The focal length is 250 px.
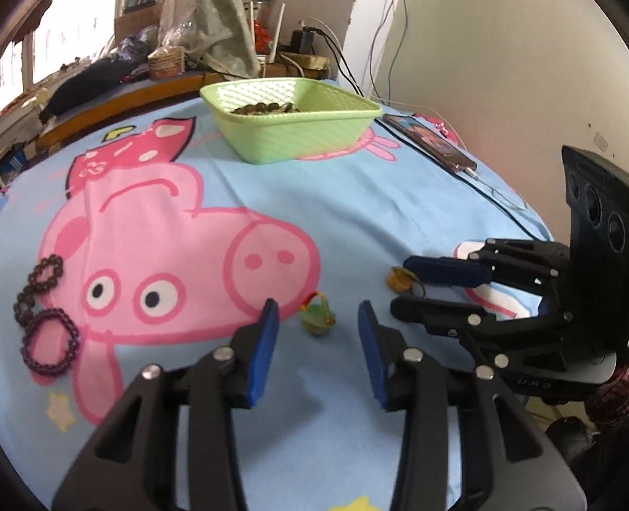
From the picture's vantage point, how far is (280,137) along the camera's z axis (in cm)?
18.9

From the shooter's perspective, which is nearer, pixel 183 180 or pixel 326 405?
pixel 326 405

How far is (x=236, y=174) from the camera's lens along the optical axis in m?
0.196

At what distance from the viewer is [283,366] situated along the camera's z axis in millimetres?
110

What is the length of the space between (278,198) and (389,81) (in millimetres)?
573

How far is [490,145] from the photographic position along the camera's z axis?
0.397 metres

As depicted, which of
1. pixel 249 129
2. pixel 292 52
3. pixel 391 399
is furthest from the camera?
pixel 292 52

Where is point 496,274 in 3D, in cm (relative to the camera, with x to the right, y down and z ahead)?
(11.9, 1.3, 13.0)

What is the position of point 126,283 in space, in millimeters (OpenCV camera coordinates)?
(-114, 18, 117)

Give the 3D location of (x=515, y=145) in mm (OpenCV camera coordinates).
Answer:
(422, -228, 351)

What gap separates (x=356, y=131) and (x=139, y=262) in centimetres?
22.9

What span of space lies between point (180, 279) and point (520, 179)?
60.1cm

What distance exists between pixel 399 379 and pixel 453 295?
10.8cm

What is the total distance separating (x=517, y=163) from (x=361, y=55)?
1.482 ft

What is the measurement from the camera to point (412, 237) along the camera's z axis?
180 millimetres

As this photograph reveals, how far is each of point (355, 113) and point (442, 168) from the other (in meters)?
0.147

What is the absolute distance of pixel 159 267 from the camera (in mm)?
129

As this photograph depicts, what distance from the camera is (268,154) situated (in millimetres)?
203

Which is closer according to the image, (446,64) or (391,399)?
(391,399)

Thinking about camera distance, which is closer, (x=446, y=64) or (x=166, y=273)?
(x=166, y=273)

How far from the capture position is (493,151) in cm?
39.7

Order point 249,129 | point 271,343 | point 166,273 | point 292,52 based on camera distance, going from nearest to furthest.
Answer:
point 271,343, point 166,273, point 249,129, point 292,52

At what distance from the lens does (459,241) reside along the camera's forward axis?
189 millimetres
